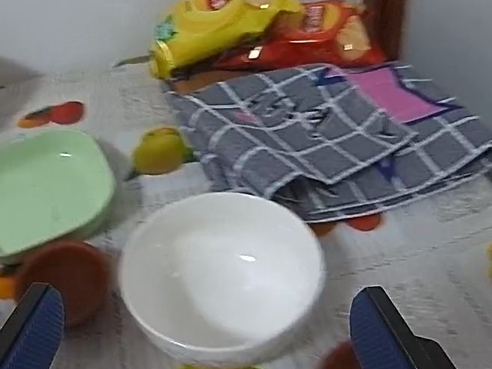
Question: What does the white bowl measure across?
Answer: 12.2 cm

Question: Range to the white bowl?
Answer: 32.0 cm

